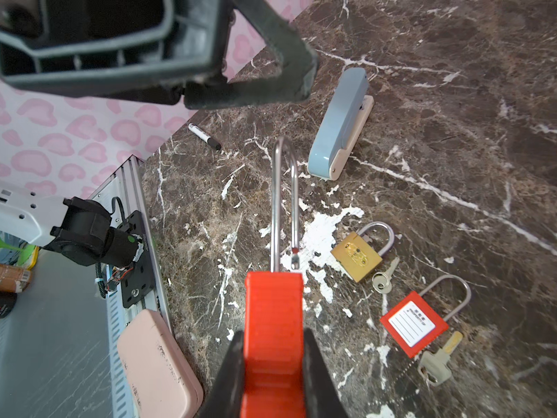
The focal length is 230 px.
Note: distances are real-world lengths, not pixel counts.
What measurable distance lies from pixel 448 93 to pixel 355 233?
0.763 feet

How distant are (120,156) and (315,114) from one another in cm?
56.3

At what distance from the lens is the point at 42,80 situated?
0.07m

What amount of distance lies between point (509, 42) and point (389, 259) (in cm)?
33.0

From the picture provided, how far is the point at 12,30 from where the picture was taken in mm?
65

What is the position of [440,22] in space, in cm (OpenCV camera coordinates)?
(26.6, -28.7, 39.7)

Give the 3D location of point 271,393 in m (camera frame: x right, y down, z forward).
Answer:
(-0.002, 0.052, 0.070)

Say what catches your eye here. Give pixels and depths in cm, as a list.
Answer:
- brass padlock (357, 257): 27.8 cm
- silver key (384, 279): 27.2 cm
- labelled red padlock (413, 327): 22.8 cm
- marker (204, 137): 52.5 cm

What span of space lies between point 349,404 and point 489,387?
0.400 ft

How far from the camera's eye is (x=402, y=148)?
330 millimetres

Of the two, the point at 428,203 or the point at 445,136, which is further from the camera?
the point at 445,136

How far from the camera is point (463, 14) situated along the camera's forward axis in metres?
0.39

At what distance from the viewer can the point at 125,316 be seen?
0.41 m

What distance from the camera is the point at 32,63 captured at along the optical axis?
70 millimetres

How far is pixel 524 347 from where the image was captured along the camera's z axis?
0.684ft

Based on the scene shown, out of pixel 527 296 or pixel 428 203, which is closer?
pixel 527 296

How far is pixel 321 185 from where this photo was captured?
35.9cm

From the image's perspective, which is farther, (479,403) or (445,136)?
(445,136)
